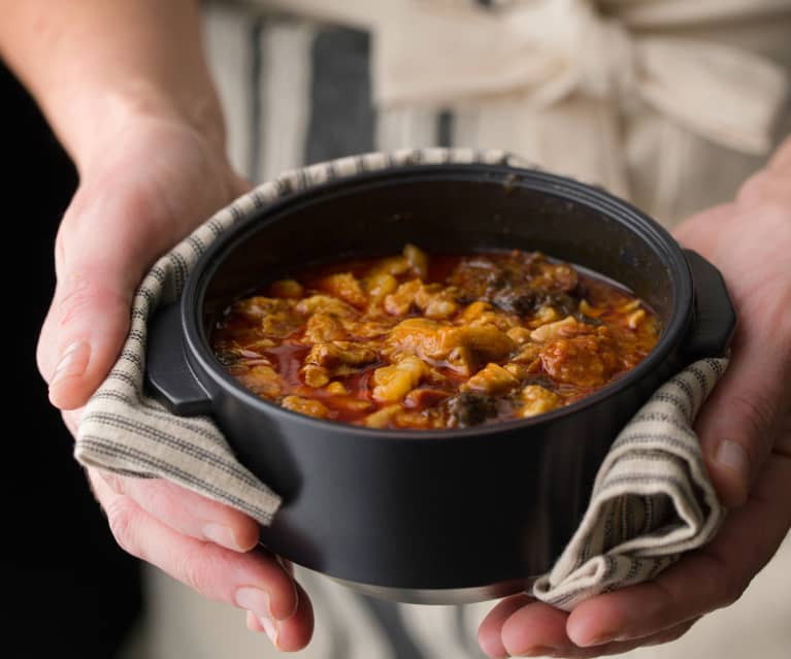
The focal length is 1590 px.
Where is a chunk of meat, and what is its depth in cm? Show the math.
Position in the image: (451, 343)
Opposite edges: (388, 336), (512, 350)
Apparent span = sqrt((512 - 388)**2 + (350 - 336)**2) = 125 px
Physical span ~ 4.0 cm
Depth = focal length * physical span / apparent span = 1590 * 4.0 / 125 = 50.9 cm
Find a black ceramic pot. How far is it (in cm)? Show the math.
Position in the image: (445, 473)
Opposite edges: (238, 457), (713, 267)
Apparent span = sqrt((713 - 238)**2 + (457 - 267)**2) = 512 px
Physical span ~ 15.3 cm
Depth = focal length * physical span / apparent span = 1590 * 15.3 / 512 = 47.5 cm
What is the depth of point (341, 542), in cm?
47.5
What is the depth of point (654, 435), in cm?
45.7
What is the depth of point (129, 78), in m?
0.66
